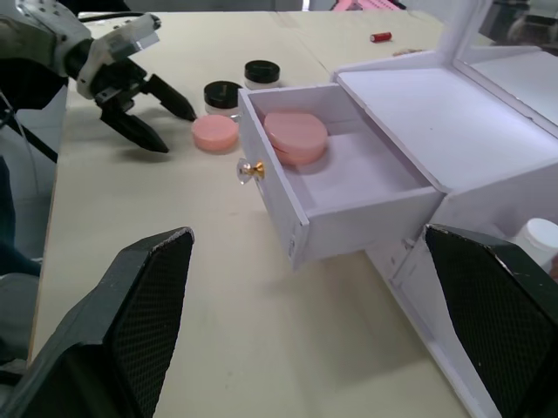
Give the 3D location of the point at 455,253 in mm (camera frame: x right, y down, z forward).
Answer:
(45, 12, 88)

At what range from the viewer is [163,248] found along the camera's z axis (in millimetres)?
80

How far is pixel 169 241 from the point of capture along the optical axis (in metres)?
0.086

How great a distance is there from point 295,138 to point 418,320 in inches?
6.61

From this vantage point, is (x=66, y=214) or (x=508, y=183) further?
(x=66, y=214)

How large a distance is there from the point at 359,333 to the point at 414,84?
216 mm

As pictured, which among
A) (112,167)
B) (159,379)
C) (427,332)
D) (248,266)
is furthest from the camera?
(112,167)

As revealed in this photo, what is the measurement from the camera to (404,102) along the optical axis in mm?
272

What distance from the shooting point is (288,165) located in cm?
26.8

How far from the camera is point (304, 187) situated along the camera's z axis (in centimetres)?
25.4

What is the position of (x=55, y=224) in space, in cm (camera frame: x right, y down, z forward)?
(-21.0, 1.5, 31.2)

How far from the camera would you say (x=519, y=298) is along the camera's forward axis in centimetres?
6.5

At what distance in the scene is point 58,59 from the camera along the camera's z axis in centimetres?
35.9

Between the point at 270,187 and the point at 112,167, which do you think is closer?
the point at 270,187

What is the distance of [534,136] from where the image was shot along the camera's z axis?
0.257 m

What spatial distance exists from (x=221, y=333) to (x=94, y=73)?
11.57 inches

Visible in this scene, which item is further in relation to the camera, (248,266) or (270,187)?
(248,266)

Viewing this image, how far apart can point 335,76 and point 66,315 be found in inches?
11.23

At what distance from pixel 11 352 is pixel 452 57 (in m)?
0.544

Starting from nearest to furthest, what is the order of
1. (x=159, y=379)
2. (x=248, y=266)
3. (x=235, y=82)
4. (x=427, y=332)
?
(x=159, y=379) < (x=427, y=332) < (x=248, y=266) < (x=235, y=82)

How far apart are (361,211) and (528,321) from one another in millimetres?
132

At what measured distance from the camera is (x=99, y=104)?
355 mm

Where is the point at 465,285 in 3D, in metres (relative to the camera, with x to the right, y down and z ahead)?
(0.045, 0.019, 0.083)
